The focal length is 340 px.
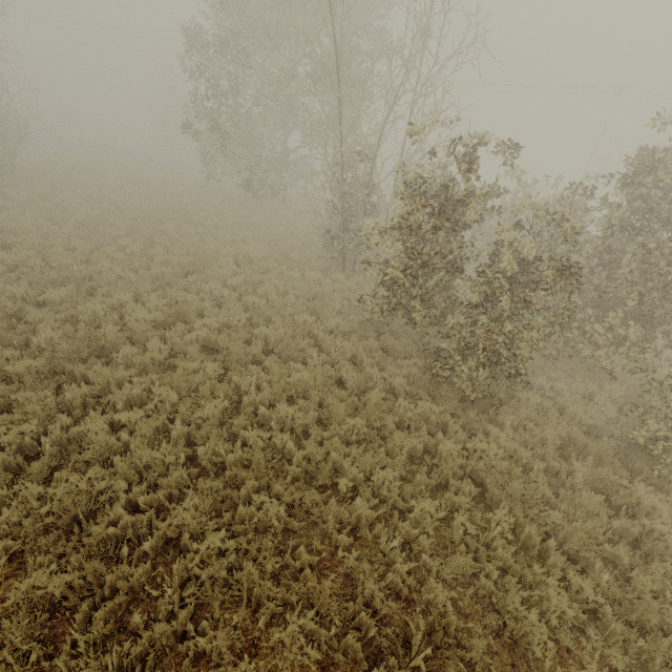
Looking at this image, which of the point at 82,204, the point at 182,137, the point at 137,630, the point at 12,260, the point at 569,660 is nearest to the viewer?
the point at 137,630

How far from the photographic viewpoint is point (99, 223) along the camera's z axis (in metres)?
13.9

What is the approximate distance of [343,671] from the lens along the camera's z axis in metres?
3.69

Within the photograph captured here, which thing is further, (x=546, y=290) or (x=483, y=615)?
(x=546, y=290)

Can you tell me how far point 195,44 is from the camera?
1573cm

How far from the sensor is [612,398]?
8.80 meters

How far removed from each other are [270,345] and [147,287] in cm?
440

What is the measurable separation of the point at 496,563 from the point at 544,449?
111 inches

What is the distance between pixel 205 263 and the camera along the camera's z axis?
11617mm

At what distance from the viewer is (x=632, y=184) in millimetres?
7434

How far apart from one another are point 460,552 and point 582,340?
661 centimetres

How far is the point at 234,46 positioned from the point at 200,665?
2210 cm

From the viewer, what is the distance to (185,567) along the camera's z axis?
4.09 metres

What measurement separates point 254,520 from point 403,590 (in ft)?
6.98

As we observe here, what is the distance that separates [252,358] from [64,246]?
9.03 metres

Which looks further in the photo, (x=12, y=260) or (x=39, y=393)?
(x=12, y=260)

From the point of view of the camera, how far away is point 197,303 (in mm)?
9461

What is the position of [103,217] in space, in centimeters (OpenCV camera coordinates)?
(-1026, -521, 1482)

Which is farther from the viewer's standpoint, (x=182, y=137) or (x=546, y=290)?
(x=182, y=137)

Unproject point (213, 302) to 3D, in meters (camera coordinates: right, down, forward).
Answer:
(-3.60, -0.97, 9.88)

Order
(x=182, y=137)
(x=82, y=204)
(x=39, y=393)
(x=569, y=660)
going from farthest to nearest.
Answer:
(x=182, y=137)
(x=82, y=204)
(x=39, y=393)
(x=569, y=660)

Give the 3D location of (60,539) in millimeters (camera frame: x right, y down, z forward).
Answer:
(-3579, 2638, 4363)

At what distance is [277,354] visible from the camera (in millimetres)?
8211
